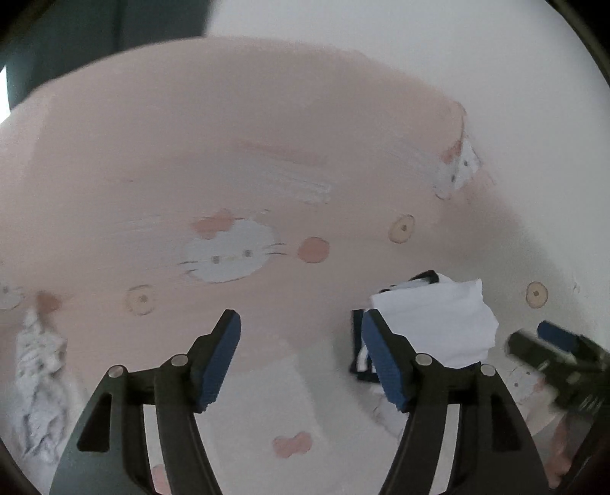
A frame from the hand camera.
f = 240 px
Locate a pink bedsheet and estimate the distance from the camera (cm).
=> x=228, y=126, 28.8cm
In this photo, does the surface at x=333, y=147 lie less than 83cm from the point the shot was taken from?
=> Yes.
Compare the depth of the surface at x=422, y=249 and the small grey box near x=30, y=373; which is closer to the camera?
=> Not visible.
